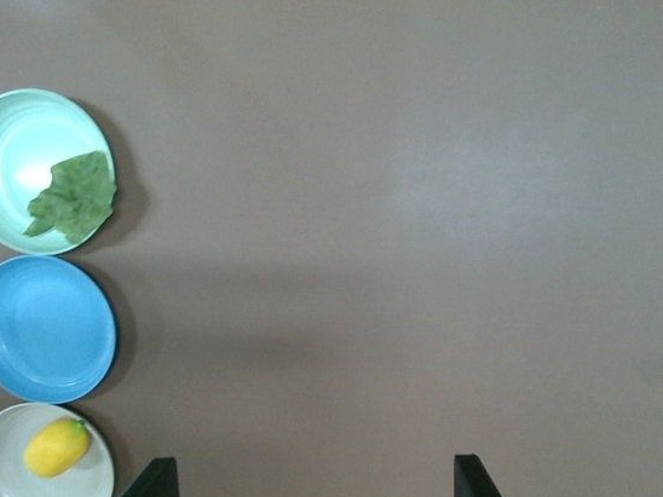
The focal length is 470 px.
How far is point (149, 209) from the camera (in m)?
0.594
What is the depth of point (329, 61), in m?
0.549
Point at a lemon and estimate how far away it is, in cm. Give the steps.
Pixel: (59, 444)
Edges: (41, 430), (74, 462)
Size in pixels = √((74 - 41)² + (462 - 430)²) = 46 px
Physical size ≈ 5.9 cm
Depth = focal length · physical size / size in pixels = 470 · 5.9 / 46 = 60.3 cm
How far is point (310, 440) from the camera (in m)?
0.620
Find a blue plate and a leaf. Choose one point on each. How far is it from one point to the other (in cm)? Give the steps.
Blue plate: at (40, 317), depth ≈ 62.2 cm
Leaf: at (75, 204), depth ≈ 58.1 cm
Gap across the image ≈ 16.0 cm
Depth gap = 62.2 - 58.1 = 4.1 cm
Distance = √(gap across the image² + depth gap²) = √(16.0² + 4.1²) = 16.5 cm
